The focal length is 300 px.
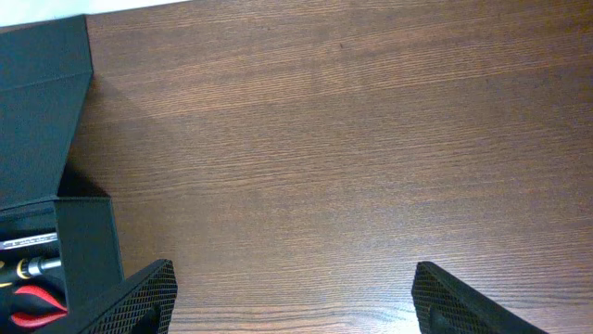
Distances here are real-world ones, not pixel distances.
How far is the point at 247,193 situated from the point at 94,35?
0.294 m

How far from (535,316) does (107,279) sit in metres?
0.492

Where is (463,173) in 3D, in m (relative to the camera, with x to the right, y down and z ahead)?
(0.201, 0.010, 0.354)

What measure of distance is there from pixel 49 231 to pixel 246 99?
0.300 m

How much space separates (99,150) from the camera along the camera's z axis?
1.256 ft

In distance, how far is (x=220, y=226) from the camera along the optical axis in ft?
1.202

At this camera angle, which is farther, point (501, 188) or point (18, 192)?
point (501, 188)

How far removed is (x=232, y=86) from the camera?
37.8 centimetres

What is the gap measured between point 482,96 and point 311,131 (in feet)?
0.686

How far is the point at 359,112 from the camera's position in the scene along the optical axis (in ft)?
1.201

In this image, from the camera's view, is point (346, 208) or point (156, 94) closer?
point (346, 208)

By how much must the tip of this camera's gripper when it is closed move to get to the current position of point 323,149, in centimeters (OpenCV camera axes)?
(3.7, -5.4, 27.1)

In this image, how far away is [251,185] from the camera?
0.368m

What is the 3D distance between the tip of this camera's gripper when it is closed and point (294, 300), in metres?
0.288

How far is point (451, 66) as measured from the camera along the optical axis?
0.364m

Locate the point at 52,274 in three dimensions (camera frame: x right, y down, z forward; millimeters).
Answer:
(-303, 136, 373)

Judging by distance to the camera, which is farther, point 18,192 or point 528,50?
point 528,50

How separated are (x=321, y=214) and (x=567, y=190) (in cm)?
28.7

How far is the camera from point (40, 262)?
14.06 inches

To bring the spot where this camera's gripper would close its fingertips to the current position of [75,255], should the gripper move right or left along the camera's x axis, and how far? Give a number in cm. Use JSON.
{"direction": "left", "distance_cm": 22.6}

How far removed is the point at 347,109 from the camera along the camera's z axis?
14.46 inches

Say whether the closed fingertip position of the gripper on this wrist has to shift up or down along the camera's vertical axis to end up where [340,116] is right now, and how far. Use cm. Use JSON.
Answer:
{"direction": "up", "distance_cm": 9.5}

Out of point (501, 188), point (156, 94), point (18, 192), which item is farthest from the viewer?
point (156, 94)

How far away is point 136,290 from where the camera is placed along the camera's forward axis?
7.3 centimetres

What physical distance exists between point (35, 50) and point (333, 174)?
1.399 ft

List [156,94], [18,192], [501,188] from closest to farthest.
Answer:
[18,192] < [501,188] < [156,94]

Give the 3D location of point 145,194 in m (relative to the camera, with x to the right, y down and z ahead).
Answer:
(-0.185, 0.036, 0.375)
